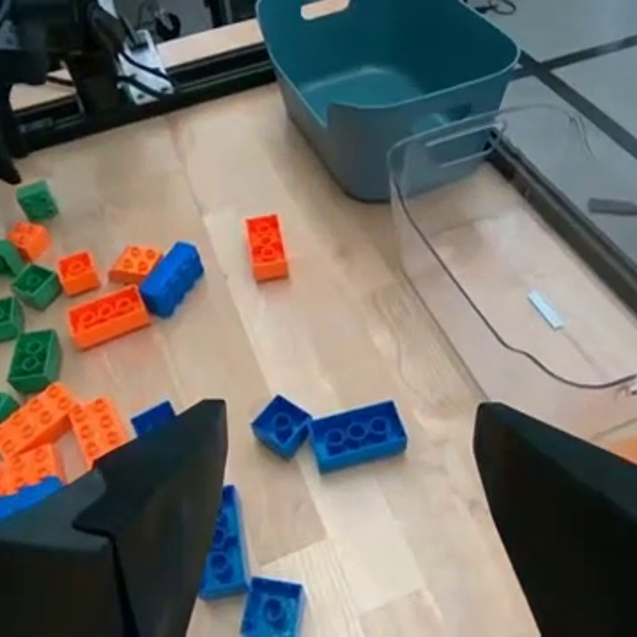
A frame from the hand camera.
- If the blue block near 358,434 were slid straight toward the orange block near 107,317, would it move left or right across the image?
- Left.
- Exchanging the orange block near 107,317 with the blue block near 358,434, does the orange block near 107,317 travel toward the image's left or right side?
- Right.
